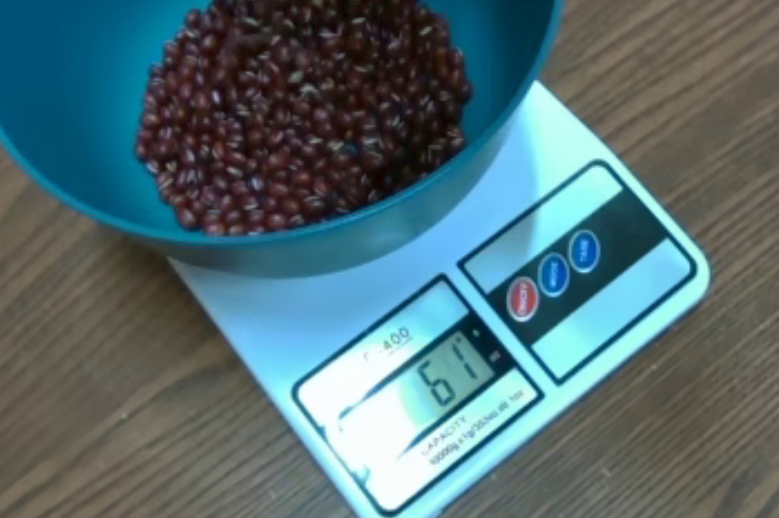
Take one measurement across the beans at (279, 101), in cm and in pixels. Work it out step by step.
True size ≈ 11.7 cm
Endpoints: (143, 162), (447, 27)
Size in the image = √((447 - 143)² + (162 - 27)²) = 333 px
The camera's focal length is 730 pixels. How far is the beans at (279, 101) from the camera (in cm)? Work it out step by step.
Distance = focal length × true size / size in the image = 730 × 11.7 / 333 = 25.6 cm
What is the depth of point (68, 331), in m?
0.28
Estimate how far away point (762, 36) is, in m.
0.30
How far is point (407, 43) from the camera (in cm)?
25.6
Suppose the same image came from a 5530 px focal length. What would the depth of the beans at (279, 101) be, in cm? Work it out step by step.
Distance = focal length × true size / size in the image = 5530 × 11.7 / 333 = 194.3 cm
